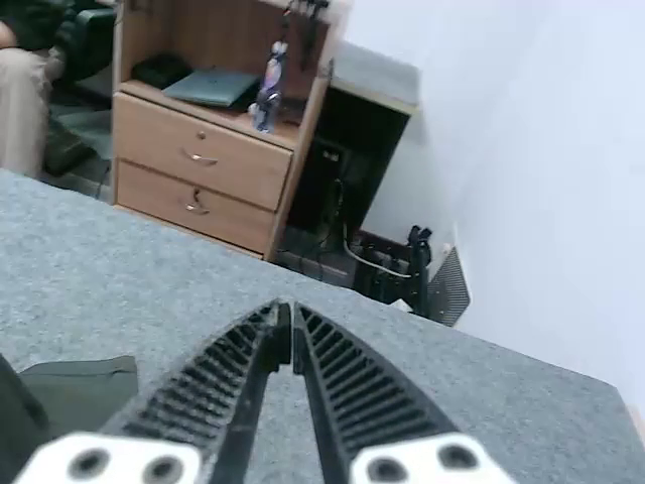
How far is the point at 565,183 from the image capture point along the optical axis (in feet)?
3.205

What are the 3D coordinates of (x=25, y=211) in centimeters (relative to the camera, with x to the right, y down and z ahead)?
(-37.5, -3.2, 59.2)

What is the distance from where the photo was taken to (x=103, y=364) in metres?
0.450

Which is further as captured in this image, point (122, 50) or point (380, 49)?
point (380, 49)

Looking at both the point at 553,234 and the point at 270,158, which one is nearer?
the point at 553,234

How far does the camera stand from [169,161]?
126.4cm

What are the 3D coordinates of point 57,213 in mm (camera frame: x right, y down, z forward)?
(-339, -30, 603)

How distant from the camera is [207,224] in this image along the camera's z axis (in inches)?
54.08

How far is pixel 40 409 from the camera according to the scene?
0.393 m

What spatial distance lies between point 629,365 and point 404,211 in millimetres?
1146

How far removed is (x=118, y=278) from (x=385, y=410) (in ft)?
1.680

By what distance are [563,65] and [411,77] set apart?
0.448m

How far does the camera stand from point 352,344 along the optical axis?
10.7 cm

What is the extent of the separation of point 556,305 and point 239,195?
83.7 cm

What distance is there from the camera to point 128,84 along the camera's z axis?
1189 millimetres

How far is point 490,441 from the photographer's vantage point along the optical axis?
47.7 cm

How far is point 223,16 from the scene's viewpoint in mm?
1264

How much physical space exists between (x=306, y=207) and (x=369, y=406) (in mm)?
1562

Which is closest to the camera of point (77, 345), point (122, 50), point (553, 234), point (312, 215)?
point (77, 345)

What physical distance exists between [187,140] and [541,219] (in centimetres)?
89.3

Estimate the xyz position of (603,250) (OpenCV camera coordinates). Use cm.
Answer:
(49.7, 2.6, 79.7)

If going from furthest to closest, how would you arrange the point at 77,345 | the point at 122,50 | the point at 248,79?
1. the point at 248,79
2. the point at 122,50
3. the point at 77,345

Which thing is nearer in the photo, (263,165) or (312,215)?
(263,165)
